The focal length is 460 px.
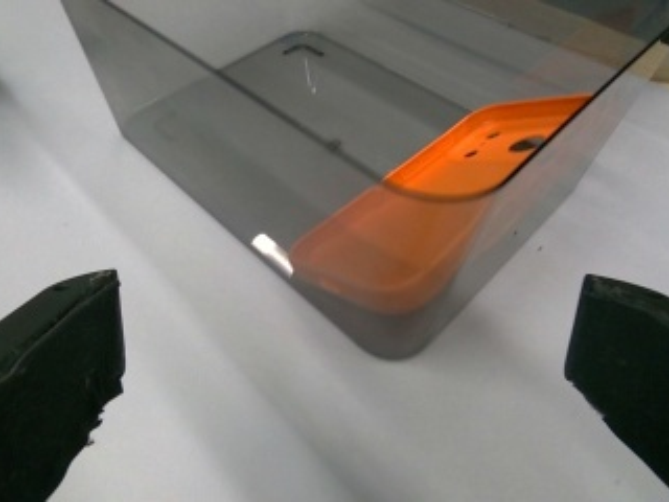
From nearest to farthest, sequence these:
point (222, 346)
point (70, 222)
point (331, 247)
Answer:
point (331, 247)
point (222, 346)
point (70, 222)

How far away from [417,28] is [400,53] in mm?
35

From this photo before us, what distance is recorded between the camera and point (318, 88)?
29.7cm

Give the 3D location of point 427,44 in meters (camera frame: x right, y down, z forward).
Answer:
(0.066, -0.147, 0.329)

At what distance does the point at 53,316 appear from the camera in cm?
6.4

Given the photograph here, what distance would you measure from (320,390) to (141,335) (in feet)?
0.265

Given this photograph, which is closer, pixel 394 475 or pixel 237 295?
pixel 394 475

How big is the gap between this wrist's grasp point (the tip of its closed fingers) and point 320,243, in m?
0.048

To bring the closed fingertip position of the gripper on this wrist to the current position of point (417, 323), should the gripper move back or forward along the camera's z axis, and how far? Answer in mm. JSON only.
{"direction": "forward", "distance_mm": 62}

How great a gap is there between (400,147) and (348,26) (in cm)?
13.7

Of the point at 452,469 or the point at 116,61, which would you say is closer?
the point at 452,469

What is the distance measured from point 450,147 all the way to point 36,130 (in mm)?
251

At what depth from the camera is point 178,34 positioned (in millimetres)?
273

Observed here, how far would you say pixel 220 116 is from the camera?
15.4 cm

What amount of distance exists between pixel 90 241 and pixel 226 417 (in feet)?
0.381

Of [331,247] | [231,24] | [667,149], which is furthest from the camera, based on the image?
[231,24]

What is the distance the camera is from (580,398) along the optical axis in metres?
0.185

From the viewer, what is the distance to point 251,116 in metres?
0.139

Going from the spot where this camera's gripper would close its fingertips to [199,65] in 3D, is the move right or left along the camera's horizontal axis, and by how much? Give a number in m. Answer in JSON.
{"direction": "left", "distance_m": 0.043}

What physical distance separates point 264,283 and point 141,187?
0.313 feet

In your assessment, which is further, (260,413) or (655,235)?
(655,235)

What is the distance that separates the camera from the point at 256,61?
31.6 cm

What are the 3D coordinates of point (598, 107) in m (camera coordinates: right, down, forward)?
(0.081, -0.044, 0.146)

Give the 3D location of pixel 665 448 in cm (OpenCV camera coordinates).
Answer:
(5.1, 3.1, 7.4)

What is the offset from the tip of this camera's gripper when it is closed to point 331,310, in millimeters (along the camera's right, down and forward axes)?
(-2, 19, 83)

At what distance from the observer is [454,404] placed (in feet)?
0.590

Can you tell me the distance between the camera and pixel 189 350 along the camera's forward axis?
0.615ft
